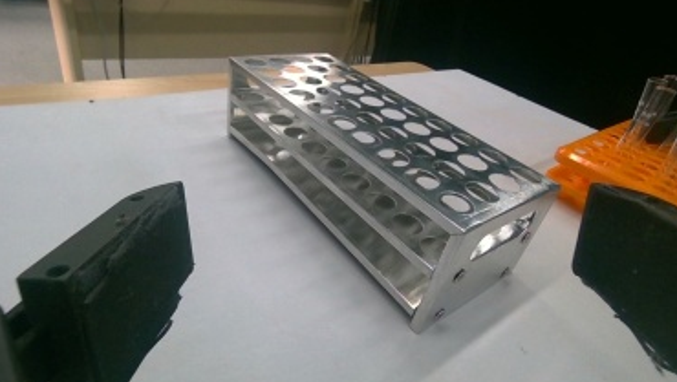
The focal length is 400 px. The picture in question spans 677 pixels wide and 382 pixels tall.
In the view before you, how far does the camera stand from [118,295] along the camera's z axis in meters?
0.065

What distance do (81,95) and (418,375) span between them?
420 millimetres

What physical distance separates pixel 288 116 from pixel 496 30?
1232 millimetres

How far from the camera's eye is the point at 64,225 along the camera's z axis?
233mm

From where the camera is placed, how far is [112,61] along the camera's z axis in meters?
1.392

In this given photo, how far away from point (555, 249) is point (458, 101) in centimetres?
31.8

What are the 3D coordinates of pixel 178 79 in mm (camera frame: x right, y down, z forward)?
(-205, -143, 505)

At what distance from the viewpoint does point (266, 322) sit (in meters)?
0.205

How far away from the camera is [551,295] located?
0.863 feet

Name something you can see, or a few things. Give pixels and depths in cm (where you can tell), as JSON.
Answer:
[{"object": "empty metal tube rack", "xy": [392, 167], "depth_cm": 21.4}, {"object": "orange rack", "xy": [657, 167]}]

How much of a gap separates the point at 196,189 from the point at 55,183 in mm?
90

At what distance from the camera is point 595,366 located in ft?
0.722

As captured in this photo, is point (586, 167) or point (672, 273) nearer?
point (672, 273)

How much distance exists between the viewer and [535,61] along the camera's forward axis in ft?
3.935

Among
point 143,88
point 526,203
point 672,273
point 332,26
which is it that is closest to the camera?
point 672,273

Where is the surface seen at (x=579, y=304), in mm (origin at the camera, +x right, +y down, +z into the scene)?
(159, 75, 260)

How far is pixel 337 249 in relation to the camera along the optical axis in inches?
10.29

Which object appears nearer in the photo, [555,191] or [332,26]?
[555,191]
